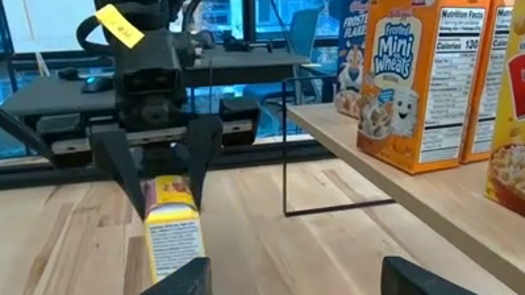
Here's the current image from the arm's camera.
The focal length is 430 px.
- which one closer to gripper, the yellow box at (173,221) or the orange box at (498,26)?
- the yellow box
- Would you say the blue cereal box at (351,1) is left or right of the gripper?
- right
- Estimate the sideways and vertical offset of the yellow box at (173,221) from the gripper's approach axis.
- left: 7.4 centimetres, then down: 6.4 centimetres
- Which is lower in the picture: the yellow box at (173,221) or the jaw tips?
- the jaw tips
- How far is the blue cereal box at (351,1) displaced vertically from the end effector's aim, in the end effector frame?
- up: 9.3 centimetres
